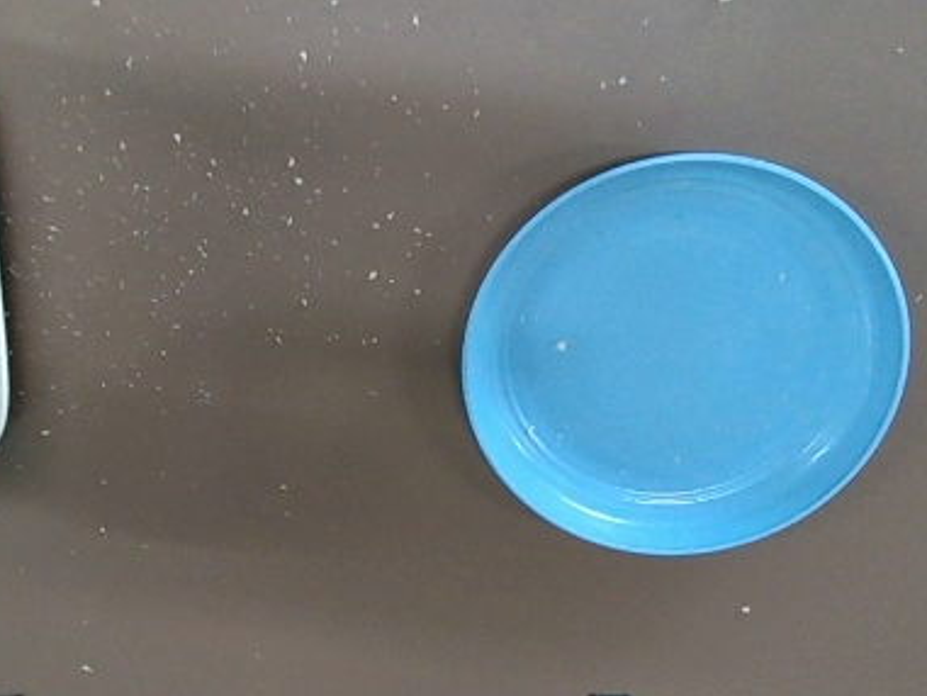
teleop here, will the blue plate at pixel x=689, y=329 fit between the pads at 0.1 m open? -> no
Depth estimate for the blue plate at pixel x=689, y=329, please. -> Looks like 439 mm.
